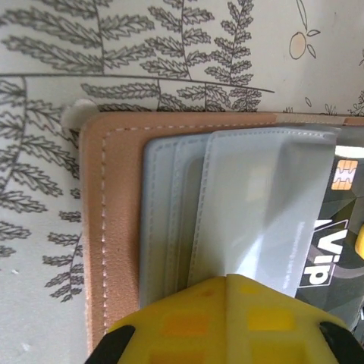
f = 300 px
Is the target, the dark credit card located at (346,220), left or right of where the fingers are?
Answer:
Pretty sure it's right.
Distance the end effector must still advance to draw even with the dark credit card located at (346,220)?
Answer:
Around 0.026 meters forward.
